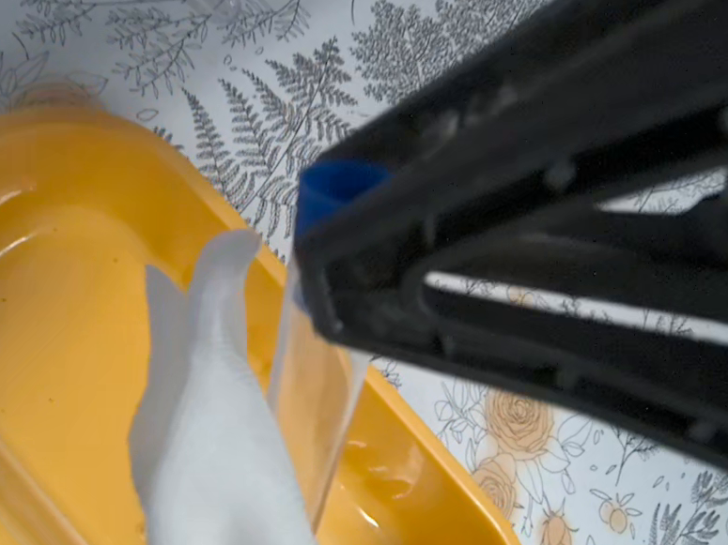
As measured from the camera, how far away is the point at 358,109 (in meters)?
0.308

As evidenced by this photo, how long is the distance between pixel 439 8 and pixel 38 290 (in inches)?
9.57

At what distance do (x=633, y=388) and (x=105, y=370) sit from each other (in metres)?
0.196

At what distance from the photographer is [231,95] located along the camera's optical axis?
27.9 cm

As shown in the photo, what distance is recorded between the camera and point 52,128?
0.176m

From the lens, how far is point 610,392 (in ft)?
0.261

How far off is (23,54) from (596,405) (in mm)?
251

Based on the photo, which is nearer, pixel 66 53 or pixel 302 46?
pixel 66 53

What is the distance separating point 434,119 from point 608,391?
3.8cm

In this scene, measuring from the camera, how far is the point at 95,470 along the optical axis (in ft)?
0.709

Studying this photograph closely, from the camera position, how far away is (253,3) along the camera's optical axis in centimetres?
29.5

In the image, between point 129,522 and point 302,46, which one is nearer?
point 129,522

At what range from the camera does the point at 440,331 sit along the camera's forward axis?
7.8 centimetres

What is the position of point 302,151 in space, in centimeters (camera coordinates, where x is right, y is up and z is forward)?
(-3.0, 5.2, 28.9)

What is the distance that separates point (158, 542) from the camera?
90 millimetres

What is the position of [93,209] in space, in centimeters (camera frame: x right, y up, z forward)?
(-10.3, 2.2, 22.8)
